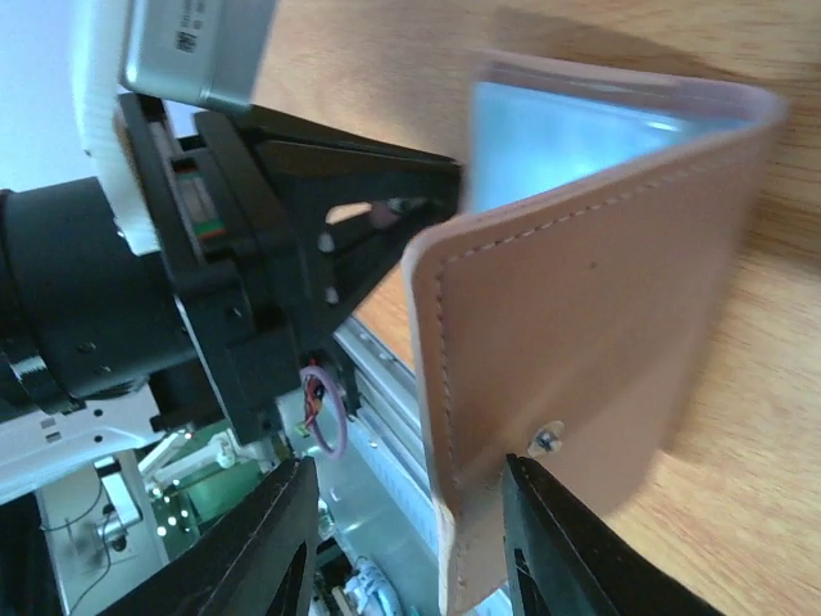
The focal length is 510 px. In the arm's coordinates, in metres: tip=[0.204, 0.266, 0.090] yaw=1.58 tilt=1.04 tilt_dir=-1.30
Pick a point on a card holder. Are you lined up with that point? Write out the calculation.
Card holder: at (562, 300)
Spot straight below the gripper: (684, 333)
Error right in the image ≈ 0.002 m
Error up in the image ≈ 0.034 m
Image right, in the arm's axes = (cos(yaw), sin(yaw)) = (cos(1.58), sin(1.58)) = (-0.009, 1.000)
Image up, in the arm's axes = (-sin(yaw), cos(yaw)) = (-1.000, -0.009)
Move = error right × image right + error up × image up = 0.002 × (-0.009, 1.000) + 0.034 × (-1.000, -0.009) = (-0.034, 0.002) m
Goal = tip + move = (0.204, 0.266) + (-0.034, 0.002) = (0.170, 0.268) m
Distance to move = √((-0.034)² + 0.002²) = 0.034 m
Lined up (within 0.02 m)? 0.034 ≥ 0.02, so no
